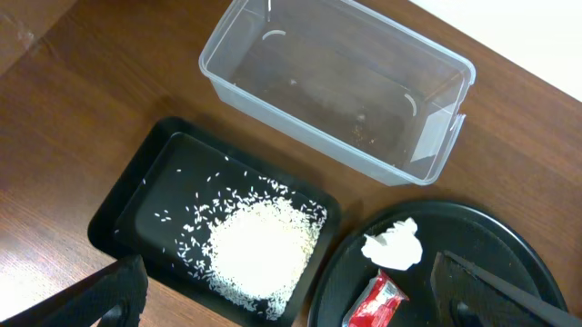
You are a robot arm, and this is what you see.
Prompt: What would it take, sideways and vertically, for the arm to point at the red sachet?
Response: Right 106 millimeters, down 267 millimeters

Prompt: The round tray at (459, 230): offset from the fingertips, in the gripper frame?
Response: Right 246 millimeters, down 205 millimeters, forward 275 millimeters

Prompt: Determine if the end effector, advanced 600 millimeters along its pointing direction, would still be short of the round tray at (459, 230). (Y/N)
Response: N

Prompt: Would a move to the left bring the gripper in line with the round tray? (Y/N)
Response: N

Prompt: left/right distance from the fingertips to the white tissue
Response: Right 131 millimeters

